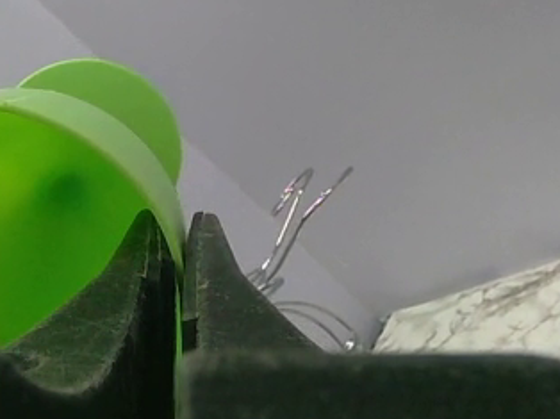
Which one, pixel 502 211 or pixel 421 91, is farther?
pixel 502 211

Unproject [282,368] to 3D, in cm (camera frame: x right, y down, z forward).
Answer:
(0.0, 0.7, 3.4)

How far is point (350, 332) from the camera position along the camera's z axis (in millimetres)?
1109

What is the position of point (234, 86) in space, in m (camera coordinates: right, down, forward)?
(-0.062, -0.166, 0.932)

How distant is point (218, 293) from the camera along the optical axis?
9.7 cm

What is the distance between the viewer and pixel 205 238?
123 mm

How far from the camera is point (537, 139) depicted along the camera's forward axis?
0.76 m

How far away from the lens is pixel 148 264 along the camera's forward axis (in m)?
0.11

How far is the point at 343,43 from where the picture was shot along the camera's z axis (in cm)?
79.3

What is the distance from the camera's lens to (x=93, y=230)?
19.7 cm

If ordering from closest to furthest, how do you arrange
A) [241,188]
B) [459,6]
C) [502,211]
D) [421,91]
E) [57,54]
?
[459,6] < [421,91] < [502,211] < [57,54] < [241,188]

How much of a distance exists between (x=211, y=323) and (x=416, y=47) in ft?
2.32

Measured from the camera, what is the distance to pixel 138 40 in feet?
3.14

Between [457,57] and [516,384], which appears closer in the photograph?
[516,384]

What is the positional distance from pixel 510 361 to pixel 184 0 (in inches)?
34.57

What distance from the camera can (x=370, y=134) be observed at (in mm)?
875

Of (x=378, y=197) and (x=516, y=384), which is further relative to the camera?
(x=378, y=197)

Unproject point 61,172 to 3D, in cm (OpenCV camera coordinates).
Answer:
(-6.2, -1.0, 19.3)

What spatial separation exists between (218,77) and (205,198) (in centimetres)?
19.8

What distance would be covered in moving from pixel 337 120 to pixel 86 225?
0.71 meters

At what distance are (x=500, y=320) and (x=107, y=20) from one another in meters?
0.65

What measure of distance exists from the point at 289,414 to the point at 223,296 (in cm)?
6.5

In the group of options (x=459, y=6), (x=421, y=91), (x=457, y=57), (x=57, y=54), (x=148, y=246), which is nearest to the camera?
(x=148, y=246)
